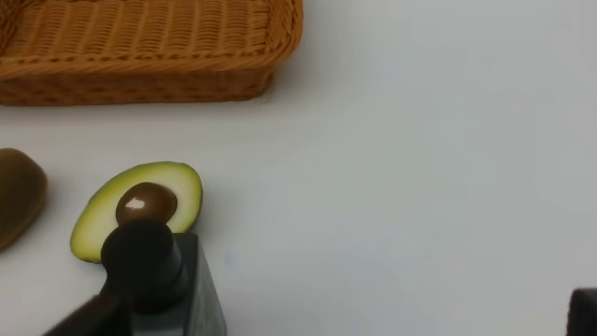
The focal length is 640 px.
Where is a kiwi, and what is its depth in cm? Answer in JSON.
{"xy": [16, 183], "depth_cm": 46.1}
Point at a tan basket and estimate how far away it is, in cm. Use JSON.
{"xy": [102, 17], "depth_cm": 63.1}
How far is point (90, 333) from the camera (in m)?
0.10
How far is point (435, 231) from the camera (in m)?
0.46
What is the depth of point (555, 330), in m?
0.40
